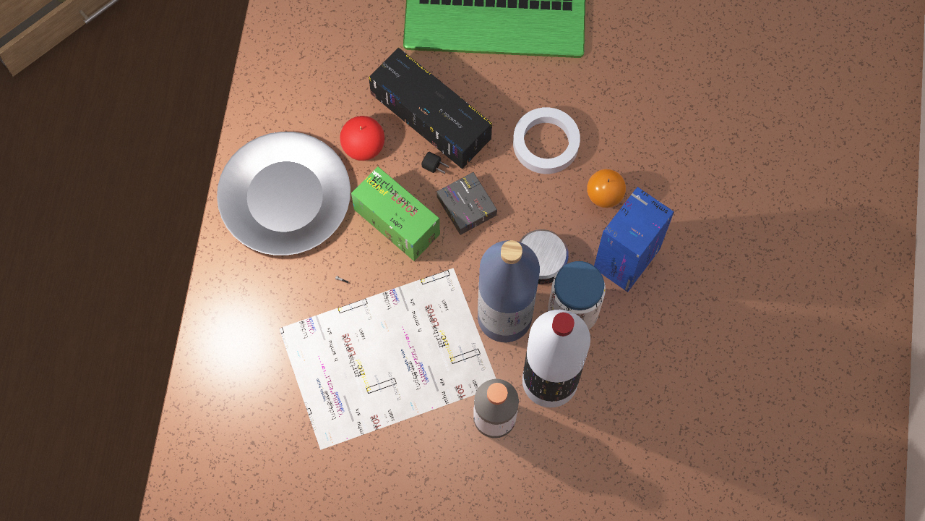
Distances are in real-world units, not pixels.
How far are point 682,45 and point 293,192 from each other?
2.331 ft

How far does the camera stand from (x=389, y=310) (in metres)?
2.378

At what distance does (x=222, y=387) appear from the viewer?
7.661ft

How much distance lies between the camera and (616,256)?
2.293m

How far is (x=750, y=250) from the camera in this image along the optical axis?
95.09 inches

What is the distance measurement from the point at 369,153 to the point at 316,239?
167 millimetres

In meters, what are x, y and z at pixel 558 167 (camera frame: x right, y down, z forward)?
(0.158, -0.153, 2.441)

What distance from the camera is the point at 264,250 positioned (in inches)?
94.14

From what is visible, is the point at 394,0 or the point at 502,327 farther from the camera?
the point at 394,0

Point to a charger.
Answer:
[432,163]

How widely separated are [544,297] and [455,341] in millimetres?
161

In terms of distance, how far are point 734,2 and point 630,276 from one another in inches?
22.47

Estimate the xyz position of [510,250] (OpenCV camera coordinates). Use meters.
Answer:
(0.068, -0.015, 2.083)

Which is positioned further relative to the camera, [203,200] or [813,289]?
[203,200]

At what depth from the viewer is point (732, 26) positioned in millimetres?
2552

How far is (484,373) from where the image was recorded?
234.4 centimetres

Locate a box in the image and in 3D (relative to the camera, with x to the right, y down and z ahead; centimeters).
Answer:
[632,239], at (25.7, -3.2, 223.8)

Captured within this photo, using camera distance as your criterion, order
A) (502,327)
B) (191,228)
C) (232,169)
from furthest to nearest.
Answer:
(191,228) > (232,169) > (502,327)

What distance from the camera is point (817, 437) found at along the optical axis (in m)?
2.312
